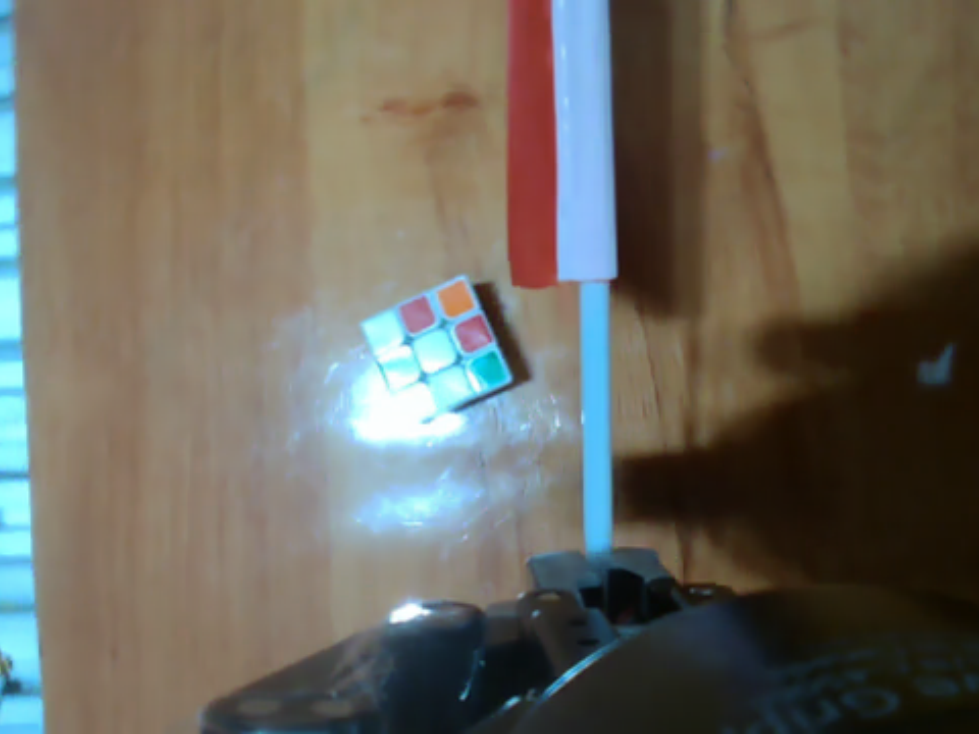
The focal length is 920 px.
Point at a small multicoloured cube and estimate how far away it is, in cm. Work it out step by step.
Pixel: (433, 345)
Endpoints: (412, 297), (461, 407)
Apparent size = sqrt((461 - 412)**2 + (407 - 297)**2) = 120 px
Physical size ~ 5.6 cm
Depth = focal length * physical size / apparent size = 920 * 5.6 / 120 = 42.9 cm
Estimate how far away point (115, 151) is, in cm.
50.6
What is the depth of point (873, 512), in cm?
45.7
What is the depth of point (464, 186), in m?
0.483
